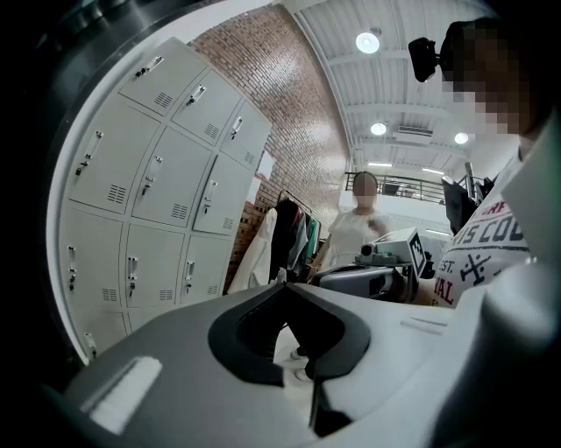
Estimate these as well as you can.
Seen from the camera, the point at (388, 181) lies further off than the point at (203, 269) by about 12.0 feet.
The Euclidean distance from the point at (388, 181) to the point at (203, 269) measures 20.8 feet.
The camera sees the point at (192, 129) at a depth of 1.6 feet.
